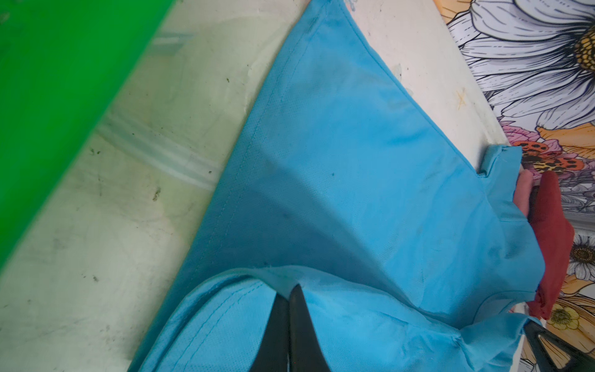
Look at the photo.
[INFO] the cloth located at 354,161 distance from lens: 20.7cm
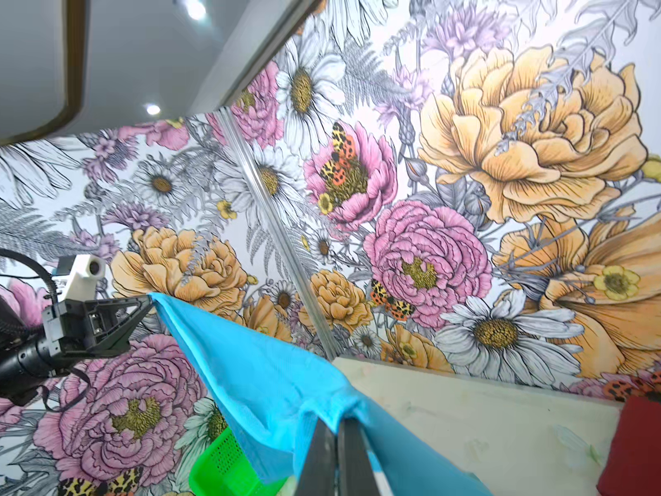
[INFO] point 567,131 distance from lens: 45.4cm
